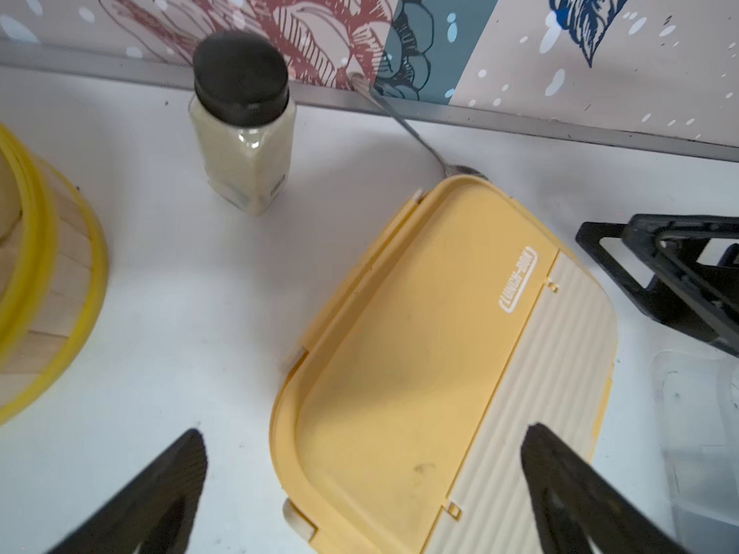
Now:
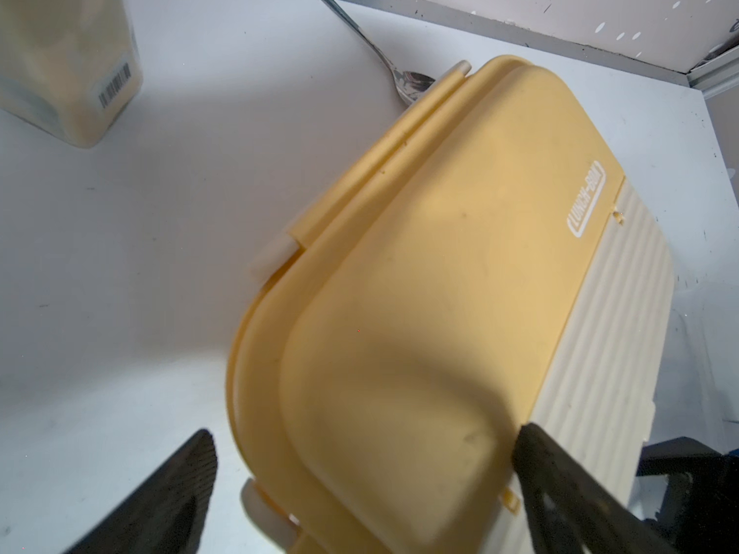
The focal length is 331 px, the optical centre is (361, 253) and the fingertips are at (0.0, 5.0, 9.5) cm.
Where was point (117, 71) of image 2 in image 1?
[280, 178]
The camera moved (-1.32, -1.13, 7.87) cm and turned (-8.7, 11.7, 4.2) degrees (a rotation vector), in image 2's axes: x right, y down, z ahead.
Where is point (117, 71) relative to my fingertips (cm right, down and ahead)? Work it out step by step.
Match in image 1: (280, 178)
Lens distortion: small
Corrected for the turn = (280, 178) rotated by (8.7, -11.7, -4.2) degrees = (189, 124)
Disparity in x = 189 − 117 = 72 px
Pixels from centre = 189 − 361 = -172 px
Depth = (focal length × move right − pixels from centre × move ahead) / disparity = (331 × (-1.32) − (-172) × 7.87) / 72 = (-436.92 − (-1353.64)) / 72 = 916.72 / 72 = 12.7 cm
Right of the camera ≈ -9.4 cm
Down from the camera ≈ -6.6 cm
From the fingertips = (right, down, depth) − fingertips = (-9.4, -6.6, 12.7) − (0.0, 5.0, 9.5) = (-9.4, -11.6, 3.2) cm
Between the fingers? no
